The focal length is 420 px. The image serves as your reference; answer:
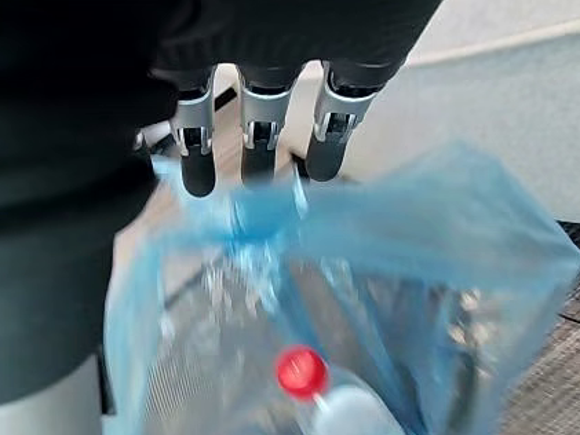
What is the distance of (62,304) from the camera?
6.5 cm

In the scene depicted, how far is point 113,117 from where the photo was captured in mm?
56

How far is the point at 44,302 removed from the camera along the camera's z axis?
2.43 inches

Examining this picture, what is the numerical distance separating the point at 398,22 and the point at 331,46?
1.2 centimetres

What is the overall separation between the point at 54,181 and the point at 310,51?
50 millimetres

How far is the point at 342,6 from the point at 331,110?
8.3 centimetres

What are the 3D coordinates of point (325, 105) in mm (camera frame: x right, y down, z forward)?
(12, -39, 145)

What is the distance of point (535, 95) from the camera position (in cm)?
25.0

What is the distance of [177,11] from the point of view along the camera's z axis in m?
0.06

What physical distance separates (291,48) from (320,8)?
0.048 feet

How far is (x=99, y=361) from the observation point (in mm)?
85

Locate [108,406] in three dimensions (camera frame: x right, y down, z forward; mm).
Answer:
(-48, 51, 107)

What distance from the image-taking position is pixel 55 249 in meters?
0.06

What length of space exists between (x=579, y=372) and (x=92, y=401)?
42.1 cm

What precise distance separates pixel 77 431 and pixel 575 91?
10.63 inches

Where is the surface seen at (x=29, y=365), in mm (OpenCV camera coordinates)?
(-46, 26, 69)

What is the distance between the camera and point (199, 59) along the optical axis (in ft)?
0.26

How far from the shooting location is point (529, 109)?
0.847 feet
